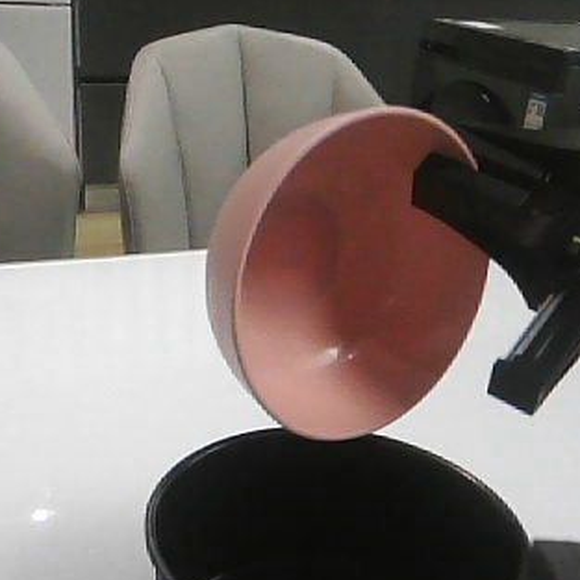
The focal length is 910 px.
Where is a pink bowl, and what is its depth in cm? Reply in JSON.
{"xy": [345, 293], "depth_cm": 40.6}
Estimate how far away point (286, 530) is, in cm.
49.2
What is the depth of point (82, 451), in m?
0.61
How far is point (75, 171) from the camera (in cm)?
127.0
